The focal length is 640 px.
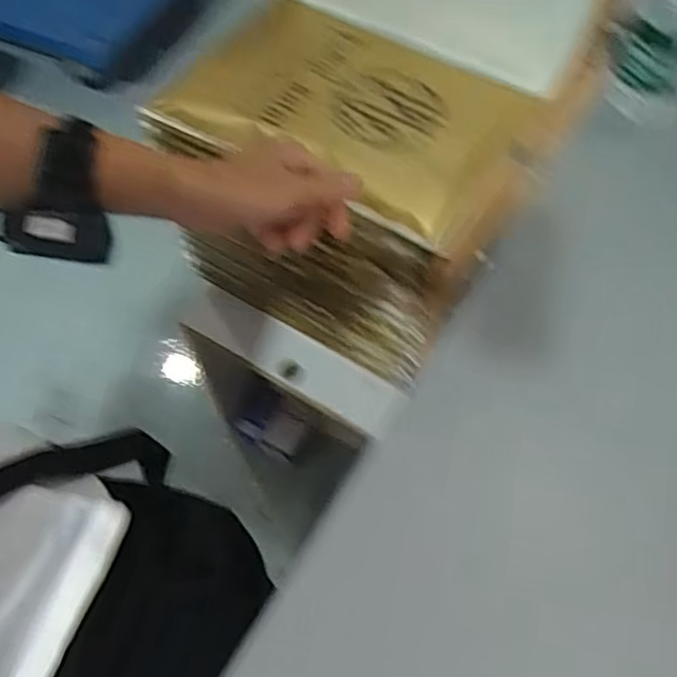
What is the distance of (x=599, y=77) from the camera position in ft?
1.814

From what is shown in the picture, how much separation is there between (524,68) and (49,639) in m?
0.651

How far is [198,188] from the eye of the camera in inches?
18.85

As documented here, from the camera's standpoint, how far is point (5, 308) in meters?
1.155

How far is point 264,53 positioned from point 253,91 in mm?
58

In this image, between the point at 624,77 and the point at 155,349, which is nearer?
the point at 624,77

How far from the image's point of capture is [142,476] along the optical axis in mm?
614

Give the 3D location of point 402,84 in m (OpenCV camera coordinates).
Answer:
(0.068, -0.258, 0.659)

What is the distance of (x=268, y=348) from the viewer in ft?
2.805

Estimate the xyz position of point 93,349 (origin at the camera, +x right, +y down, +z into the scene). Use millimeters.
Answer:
(-423, 20, 1170)

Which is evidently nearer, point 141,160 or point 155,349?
point 141,160

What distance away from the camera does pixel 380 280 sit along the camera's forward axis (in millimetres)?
649

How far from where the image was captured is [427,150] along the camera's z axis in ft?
2.022

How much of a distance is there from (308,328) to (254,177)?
1.182 feet

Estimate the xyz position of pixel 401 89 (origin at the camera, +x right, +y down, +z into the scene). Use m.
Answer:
(0.067, -0.251, 0.655)

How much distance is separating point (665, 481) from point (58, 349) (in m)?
1.009

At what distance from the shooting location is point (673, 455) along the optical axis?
1.634ft

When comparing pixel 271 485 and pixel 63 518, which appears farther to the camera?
pixel 271 485

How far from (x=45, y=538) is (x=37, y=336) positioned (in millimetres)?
811

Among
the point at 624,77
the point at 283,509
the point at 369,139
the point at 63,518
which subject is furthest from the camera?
the point at 283,509

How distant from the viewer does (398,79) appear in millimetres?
662

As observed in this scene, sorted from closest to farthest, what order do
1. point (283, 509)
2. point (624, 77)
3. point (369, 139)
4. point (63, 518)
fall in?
point (63, 518) → point (624, 77) → point (369, 139) → point (283, 509)

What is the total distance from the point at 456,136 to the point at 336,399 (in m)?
0.350
